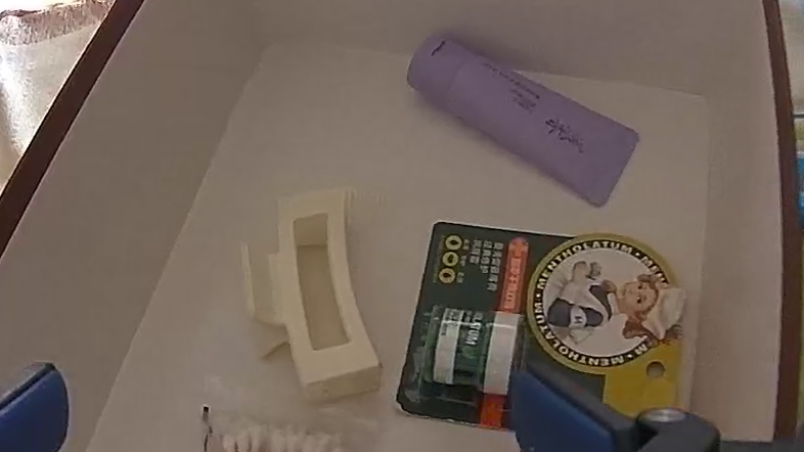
Operator: Is the green Mentholatum card pack sitting left or right of the cream hair clip in the photo?
Robot: Right
Operator: Picture-wise, is the green Mentholatum card pack up or down from the brown box seen at (780, 110)?
Robot: Down
Operator: The purple tube is fixed in place. Closer to the camera or farther from it: which way does the brown box seen at (780, 110) have to go to reach it?
Robot: Farther
Operator: Which way does the green Mentholatum card pack have to go in the picture to reach the purple tube? Up or down?
Robot: Up
Operator: With the purple tube as reference, answer right or left: where is the brown box seen at (780, 110) in the image?
Robot: Right
Operator: Is the brown box seen at (780, 110) positioned nearer to the camera than the cream hair clip, or farther away from it? Answer with closer or farther.
Robot: Closer
